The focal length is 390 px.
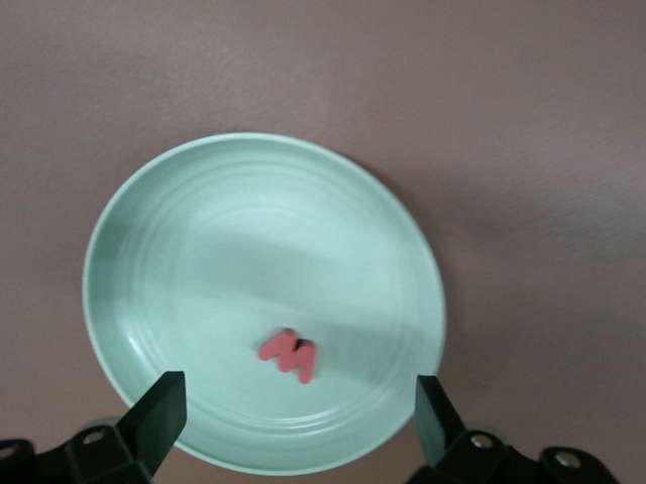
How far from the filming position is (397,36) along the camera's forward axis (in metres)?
0.196

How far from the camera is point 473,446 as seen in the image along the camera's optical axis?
0.103 metres

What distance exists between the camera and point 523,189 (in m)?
0.207

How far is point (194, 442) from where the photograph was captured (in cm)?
24.1

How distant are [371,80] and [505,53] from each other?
0.067 meters

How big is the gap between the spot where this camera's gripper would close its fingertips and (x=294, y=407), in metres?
0.093

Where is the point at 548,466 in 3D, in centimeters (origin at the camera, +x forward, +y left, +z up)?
(9.4, -5.4, -5.4)

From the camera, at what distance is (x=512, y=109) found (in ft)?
0.652

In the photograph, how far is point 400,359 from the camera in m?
0.224

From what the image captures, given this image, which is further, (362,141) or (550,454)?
(362,141)

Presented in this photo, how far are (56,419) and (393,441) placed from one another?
0.783 feet

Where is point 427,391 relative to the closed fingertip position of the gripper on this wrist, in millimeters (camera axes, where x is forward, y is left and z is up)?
(-29, -45, 12)

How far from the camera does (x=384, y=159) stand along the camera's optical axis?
0.693 feet

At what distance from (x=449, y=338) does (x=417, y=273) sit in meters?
0.055

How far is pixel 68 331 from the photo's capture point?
0.259m

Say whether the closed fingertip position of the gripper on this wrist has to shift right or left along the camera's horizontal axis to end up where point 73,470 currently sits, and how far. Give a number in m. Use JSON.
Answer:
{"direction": "left", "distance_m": 0.051}

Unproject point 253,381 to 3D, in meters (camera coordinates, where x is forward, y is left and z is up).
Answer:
(0.247, 0.046, -0.086)

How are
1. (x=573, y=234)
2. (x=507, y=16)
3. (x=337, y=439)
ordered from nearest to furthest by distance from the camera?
1. (x=507, y=16)
2. (x=573, y=234)
3. (x=337, y=439)

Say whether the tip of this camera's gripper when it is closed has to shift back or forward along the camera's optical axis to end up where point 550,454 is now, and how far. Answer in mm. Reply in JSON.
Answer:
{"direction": "back", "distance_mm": 66}

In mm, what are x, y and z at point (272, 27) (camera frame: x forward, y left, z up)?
(201, 28, 113)

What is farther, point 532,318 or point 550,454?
point 532,318

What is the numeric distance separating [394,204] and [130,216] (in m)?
0.144

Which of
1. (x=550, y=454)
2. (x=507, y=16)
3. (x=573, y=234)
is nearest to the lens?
(x=550, y=454)

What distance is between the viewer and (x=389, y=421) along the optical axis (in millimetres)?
222

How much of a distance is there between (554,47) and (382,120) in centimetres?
9.0

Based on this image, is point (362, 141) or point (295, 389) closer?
point (362, 141)

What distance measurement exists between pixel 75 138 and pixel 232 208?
0.336 feet
